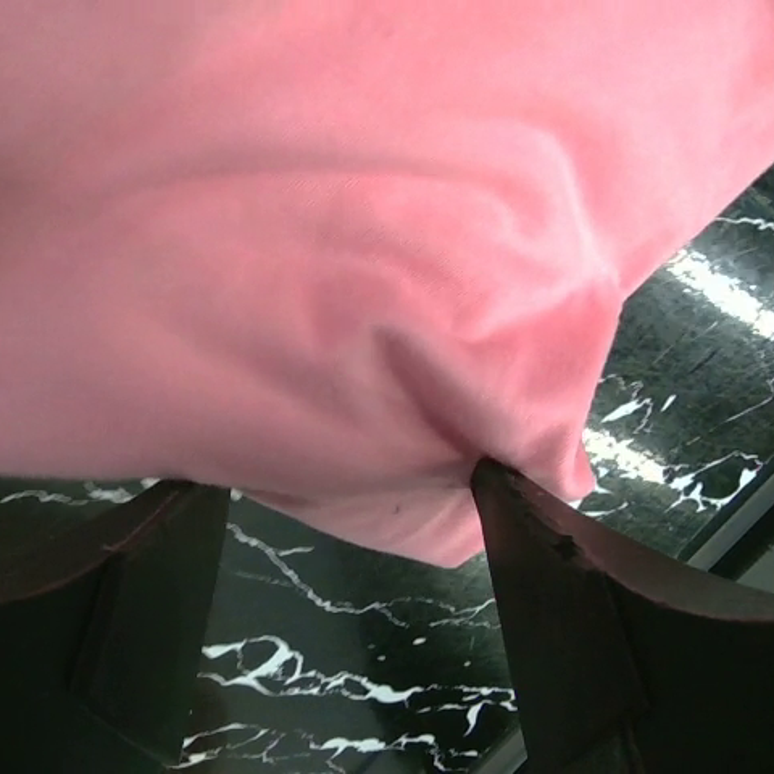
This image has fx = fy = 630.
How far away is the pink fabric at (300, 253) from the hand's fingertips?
About 5.5 centimeters
